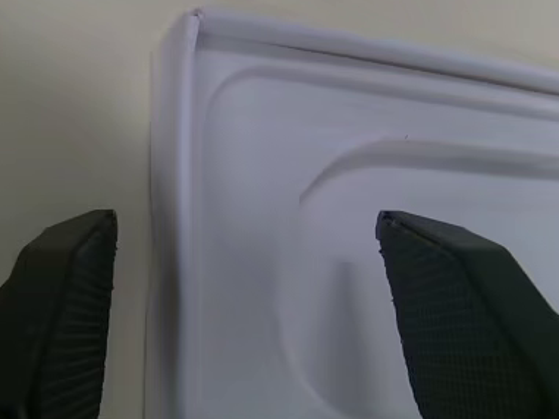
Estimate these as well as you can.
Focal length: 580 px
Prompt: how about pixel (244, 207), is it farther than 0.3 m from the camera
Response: No

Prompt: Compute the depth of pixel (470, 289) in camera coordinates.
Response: Approx. 0.076 m

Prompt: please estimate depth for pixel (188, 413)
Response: Approx. 0.096 m

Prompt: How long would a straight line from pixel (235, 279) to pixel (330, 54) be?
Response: Approx. 0.049 m

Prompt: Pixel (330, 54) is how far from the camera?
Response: Approx. 0.117 m

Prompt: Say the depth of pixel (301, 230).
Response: Approx. 0.112 m

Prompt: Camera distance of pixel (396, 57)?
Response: Approx. 0.127 m

